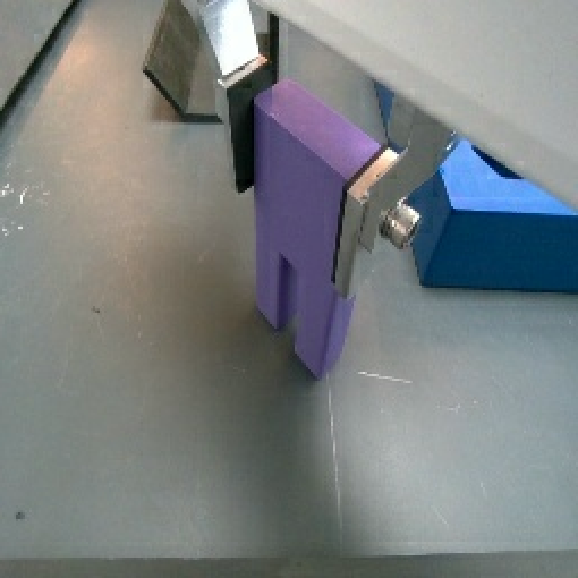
| the point at x=320, y=522 depth value (mm) | 158 |
| spatial distance the point at x=234, y=100 to the point at x=320, y=522 (mm) | 139 |
| camera range to the point at x=26, y=155 (mm) | 267 |
| distance camera to the point at x=35, y=513 (mm) | 153 |
| range to the point at x=234, y=100 (mm) | 134 |
| depth to the point at x=75, y=202 (mm) | 245 |
